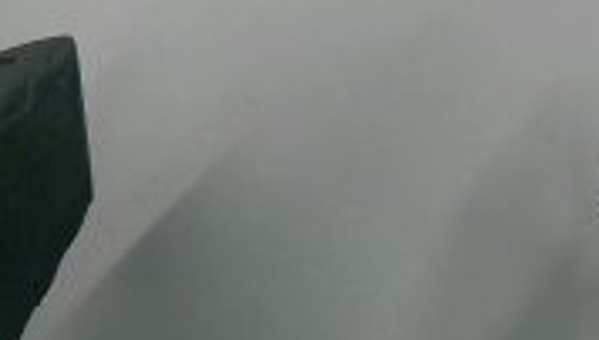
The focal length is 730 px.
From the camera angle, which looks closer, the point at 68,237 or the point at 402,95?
the point at 68,237

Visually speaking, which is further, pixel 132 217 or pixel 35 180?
pixel 132 217

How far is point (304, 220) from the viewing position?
0.373 ft

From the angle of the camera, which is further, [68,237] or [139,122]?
[139,122]

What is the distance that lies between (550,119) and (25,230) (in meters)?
0.082

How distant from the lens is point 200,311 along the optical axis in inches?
4.26

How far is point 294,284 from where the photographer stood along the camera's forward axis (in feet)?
0.359

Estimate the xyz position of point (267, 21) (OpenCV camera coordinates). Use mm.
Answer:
(-6, -27, 130)

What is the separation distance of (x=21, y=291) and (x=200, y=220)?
3.5 centimetres

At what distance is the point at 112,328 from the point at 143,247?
0.013m

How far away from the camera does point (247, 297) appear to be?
109mm

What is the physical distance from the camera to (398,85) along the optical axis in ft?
0.405

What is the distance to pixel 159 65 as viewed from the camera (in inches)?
4.96

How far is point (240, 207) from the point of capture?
11.5cm

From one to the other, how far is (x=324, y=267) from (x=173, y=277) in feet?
0.074

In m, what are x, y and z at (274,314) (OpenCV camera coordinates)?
(-0.004, 0.021, 0.108)

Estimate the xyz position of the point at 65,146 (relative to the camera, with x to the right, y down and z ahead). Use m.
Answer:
(-0.030, -0.003, 0.095)

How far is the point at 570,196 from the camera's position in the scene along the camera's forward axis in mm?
114

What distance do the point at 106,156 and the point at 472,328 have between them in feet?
0.206

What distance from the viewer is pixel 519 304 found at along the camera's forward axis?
107 mm
